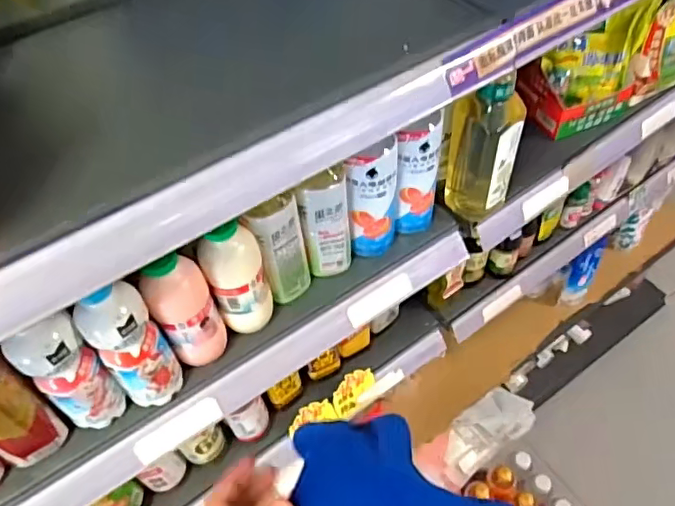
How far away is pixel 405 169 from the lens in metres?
0.66

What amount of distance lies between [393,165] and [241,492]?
378 mm

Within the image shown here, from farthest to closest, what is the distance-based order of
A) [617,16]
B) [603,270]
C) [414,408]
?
[603,270], [414,408], [617,16]

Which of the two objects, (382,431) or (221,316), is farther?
(221,316)

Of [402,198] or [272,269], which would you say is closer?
[272,269]

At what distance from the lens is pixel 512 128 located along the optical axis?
25.70 inches

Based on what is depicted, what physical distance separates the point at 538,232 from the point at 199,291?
26.66 inches

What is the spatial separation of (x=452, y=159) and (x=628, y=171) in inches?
19.65

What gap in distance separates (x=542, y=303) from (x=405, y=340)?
1.552 feet

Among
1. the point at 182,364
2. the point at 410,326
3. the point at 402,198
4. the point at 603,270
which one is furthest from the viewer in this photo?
the point at 603,270

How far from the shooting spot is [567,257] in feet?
3.65

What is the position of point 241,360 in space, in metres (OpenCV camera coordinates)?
(-0.114, 0.128, 0.661)

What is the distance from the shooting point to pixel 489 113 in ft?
2.12

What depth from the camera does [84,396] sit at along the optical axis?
55.0 centimetres

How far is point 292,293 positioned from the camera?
2.252 feet

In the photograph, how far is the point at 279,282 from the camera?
0.66 metres

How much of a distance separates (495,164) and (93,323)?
48.2cm

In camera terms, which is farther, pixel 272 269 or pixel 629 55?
pixel 629 55

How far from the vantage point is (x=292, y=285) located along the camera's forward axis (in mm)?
676

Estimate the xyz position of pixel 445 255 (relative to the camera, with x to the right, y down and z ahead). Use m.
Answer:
(0.146, 0.003, 0.748)

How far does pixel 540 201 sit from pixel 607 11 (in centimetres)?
27.9

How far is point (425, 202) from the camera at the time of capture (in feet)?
2.36

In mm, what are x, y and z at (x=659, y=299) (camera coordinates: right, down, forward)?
(966, 139, 1658)
